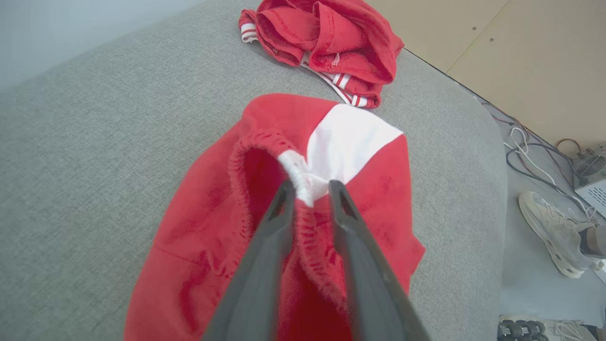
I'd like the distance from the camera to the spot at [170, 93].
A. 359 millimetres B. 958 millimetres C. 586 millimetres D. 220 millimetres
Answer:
D
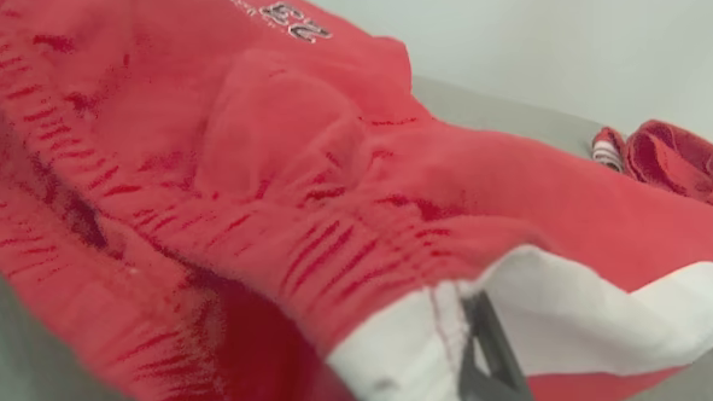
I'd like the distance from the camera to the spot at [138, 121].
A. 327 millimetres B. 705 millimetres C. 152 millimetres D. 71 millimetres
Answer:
C
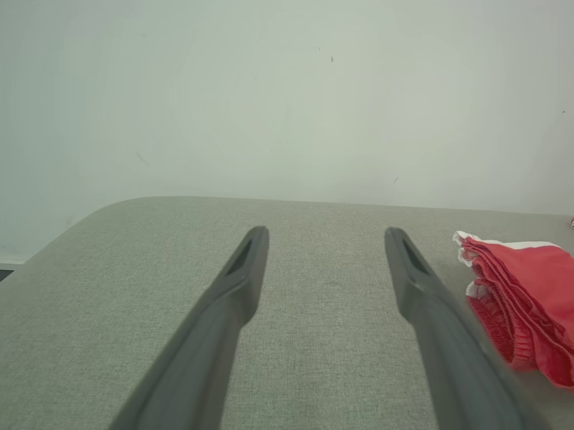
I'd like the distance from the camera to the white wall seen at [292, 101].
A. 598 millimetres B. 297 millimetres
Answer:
A
